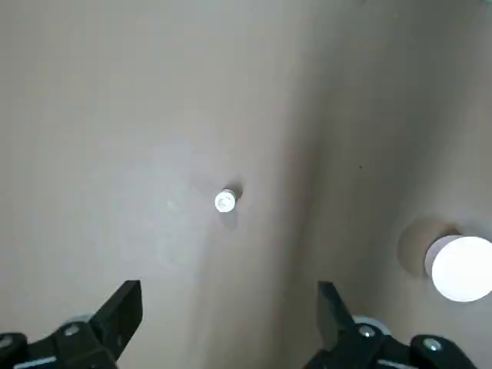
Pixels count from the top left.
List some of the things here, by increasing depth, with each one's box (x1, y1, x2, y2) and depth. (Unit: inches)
- white cylinder: [214, 189, 236, 213]; 19.4 in
- white cylinder: [425, 235, 492, 302]; 20.2 in

